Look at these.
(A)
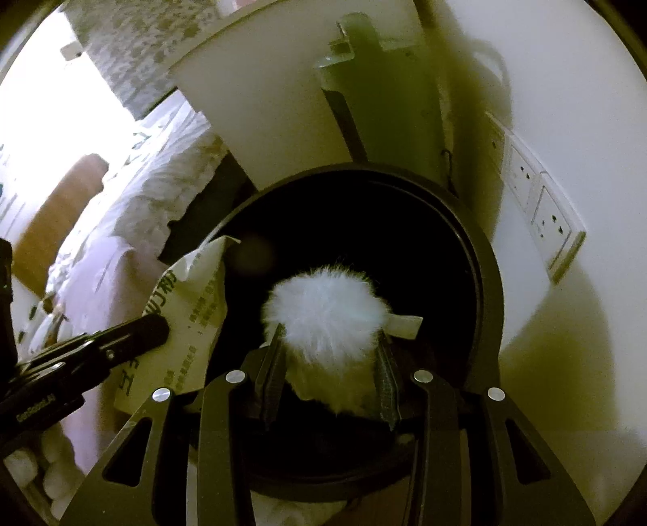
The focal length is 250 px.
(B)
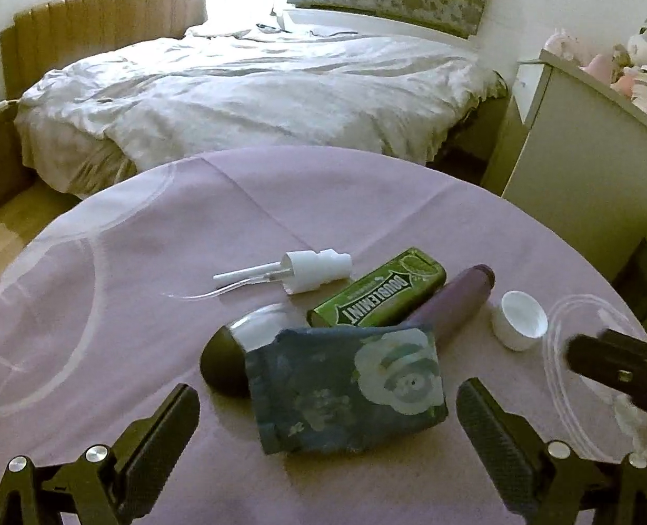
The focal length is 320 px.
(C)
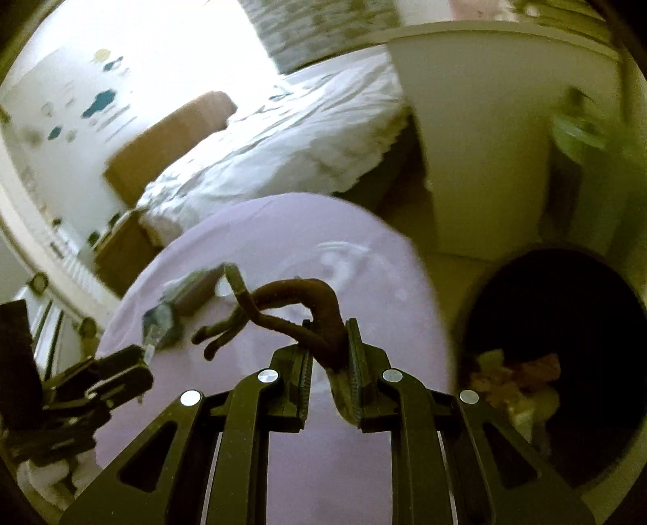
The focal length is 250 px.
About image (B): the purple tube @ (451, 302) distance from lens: 6.3 in
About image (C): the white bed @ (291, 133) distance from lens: 32.4 in
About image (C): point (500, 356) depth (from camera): 12.5 in
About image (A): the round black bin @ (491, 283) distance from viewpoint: 4.7 in
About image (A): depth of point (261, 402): 2.8 in
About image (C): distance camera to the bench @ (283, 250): 11.0 in
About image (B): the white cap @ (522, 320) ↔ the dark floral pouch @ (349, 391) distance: 4.9 in
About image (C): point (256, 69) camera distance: 70.9 in
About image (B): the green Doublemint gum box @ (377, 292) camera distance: 6.3 in
